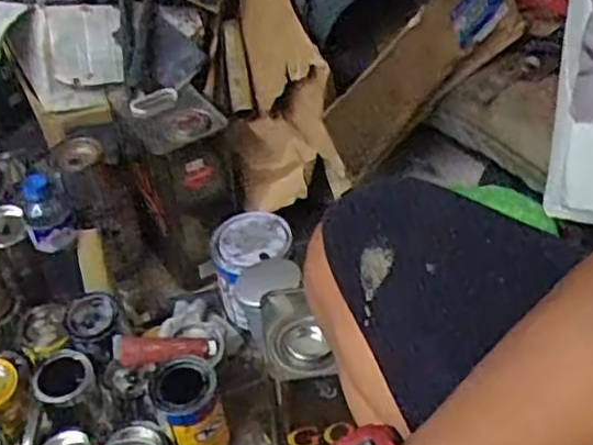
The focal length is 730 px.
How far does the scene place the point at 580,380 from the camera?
35.7 centimetres

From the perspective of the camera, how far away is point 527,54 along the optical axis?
3.243 ft

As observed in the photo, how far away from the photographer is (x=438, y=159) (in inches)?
41.86

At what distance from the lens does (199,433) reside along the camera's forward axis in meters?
0.775

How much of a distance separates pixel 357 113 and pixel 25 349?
1.620ft

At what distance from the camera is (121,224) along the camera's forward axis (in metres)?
0.978

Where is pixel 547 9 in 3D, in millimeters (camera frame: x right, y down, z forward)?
(319, -271, 964)

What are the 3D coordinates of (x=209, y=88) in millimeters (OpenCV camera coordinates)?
(-114, -175, 960)

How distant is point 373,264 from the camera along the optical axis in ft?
1.450

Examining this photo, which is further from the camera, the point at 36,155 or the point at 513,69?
the point at 36,155

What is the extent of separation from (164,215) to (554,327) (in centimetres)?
67.5

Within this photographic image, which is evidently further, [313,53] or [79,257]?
[79,257]

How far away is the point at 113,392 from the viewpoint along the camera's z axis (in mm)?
808

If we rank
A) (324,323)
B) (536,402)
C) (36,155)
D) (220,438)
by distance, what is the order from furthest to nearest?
1. (36,155)
2. (220,438)
3. (324,323)
4. (536,402)

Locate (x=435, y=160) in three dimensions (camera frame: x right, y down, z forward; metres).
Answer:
(0.198, -0.087, 1.061)

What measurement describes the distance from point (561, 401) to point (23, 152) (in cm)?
108.8

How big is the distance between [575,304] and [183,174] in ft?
1.992

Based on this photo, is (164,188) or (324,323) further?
(164,188)

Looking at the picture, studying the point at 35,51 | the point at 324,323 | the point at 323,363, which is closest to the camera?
the point at 324,323

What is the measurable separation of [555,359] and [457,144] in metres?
0.739

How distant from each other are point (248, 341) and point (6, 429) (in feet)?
1.038

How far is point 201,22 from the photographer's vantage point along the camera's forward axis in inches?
38.73

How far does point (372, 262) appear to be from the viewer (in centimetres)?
44.2
